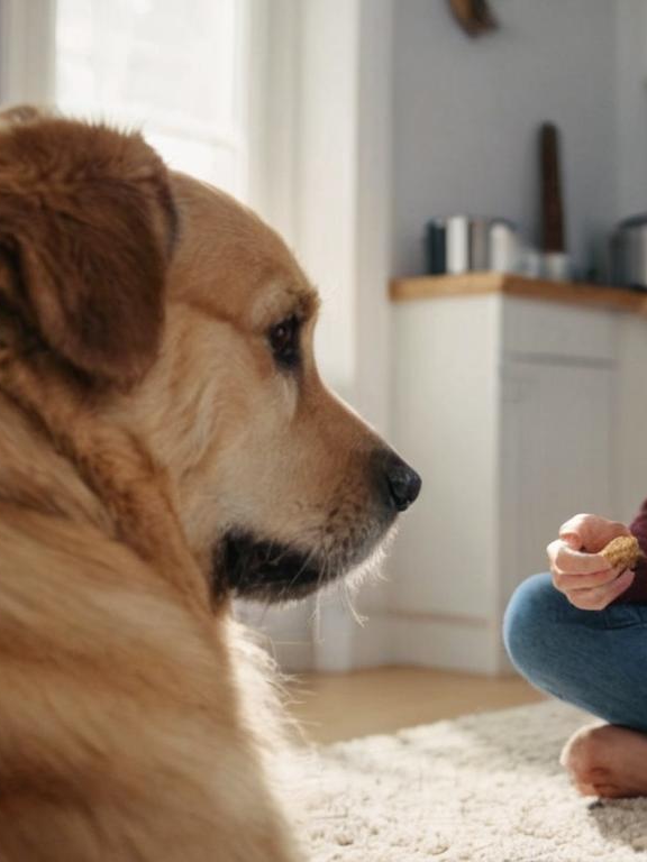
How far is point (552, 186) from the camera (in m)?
4.055
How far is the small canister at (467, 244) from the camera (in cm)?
358.6
